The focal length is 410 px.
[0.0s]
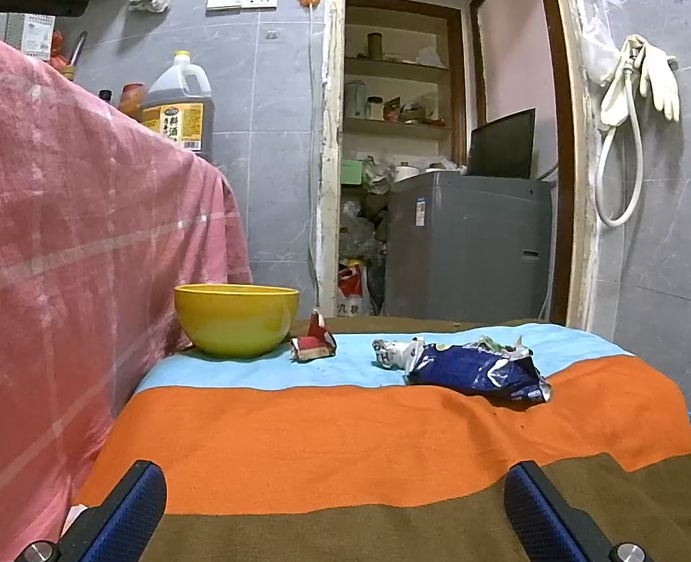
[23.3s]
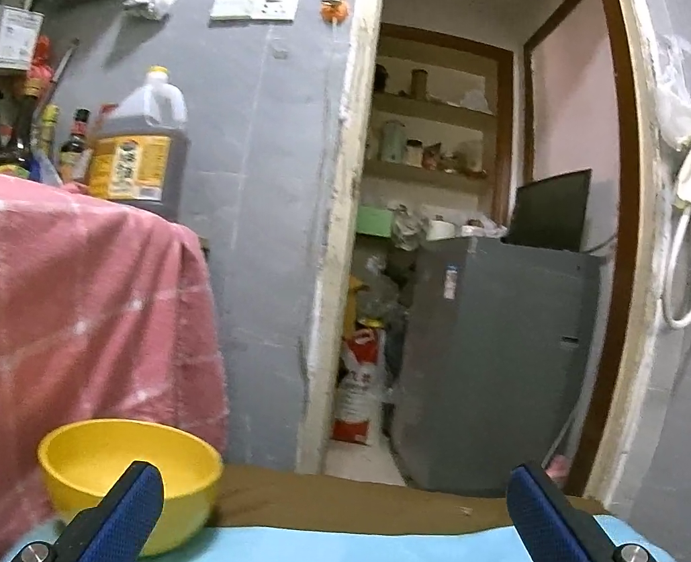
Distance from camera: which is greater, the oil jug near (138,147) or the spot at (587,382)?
the spot at (587,382)
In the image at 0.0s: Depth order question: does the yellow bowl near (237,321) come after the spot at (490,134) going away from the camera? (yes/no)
no
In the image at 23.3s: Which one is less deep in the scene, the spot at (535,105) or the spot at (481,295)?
the spot at (481,295)
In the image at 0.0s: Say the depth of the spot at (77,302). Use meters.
0.238m
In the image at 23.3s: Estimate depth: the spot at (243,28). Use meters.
0.699m
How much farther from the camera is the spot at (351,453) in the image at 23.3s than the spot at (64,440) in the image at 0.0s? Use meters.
1.295m
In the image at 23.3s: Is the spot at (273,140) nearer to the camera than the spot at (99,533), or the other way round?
the spot at (99,533)
